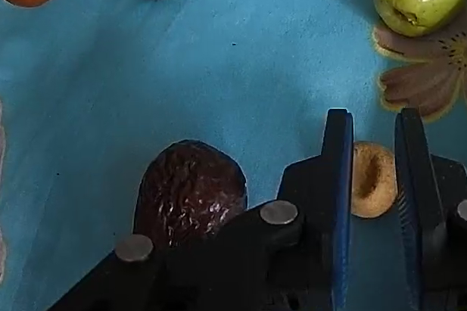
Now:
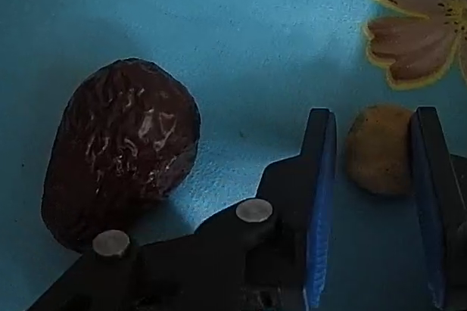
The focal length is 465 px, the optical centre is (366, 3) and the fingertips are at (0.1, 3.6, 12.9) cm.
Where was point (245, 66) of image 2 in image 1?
[280, 132]
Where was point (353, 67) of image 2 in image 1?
[371, 116]
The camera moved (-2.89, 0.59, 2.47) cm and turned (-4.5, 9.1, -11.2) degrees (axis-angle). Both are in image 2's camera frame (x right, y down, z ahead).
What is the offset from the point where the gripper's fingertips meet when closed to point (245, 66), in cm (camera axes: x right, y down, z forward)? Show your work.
Same point in image 1: (280, 132)
Lens distortion: small
With the camera's turn undone = (280, 132) rotated by (4.5, -9.1, 11.2) degrees = (182, 72)
Disparity in x = 182 - 245 = -63 px
Pixels from centre = 182 - 366 = -184 px
Depth = (focal length * move right - pixels from centre * move ahead) / disparity = (465 * (-2.89) - (-184) * 2.47) / (-63) = (-1343.85 - (-454.48)) / (-63) = -889.37 / (-63) = 14.1 cm
Right of the camera: about -3.8 cm
Down from the camera: about 2.0 cm
Offset = (right, down, depth) - fingertips = (-3.8, 2.0, 14.1) - (0.1, 3.6, 12.9) = (-3.9, -1.6, 1.2) cm
Between the fingers? no
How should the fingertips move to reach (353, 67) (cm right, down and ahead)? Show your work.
Same point in image 1: (371, 116)
Lens distortion: small
With the camera's turn undone = (371, 116) rotated by (4.5, -9.1, 11.2) degrees = (279, 71)
Disparity in x = 279 - 353 = -74 px
Pixels from centre = 279 - 366 = -87 px
Depth = (focal length * move right - pixels from centre * move ahead) / disparity = (465 * (-2.89) - (-87) * 2.47) / (-74) = (-1343.85 - (-214.89)) / (-74) = -1128.96 / (-74) = 15.3 cm
Right of the camera = (x - centre x) * depth / focal length = (353 - 366) * 15.3 / 465 = -0.4 cm
Down from the camera = (y - centre y) * depth / focal length = (67 - 3) * 15.3 / 465 = 2.1 cm
Offset = (right, down, depth) - fingertips = (-0.4, 2.1, 15.3) - (0.1, 3.6, 12.9) = (-0.5, -1.5, 2.4) cm
Between the fingers? no
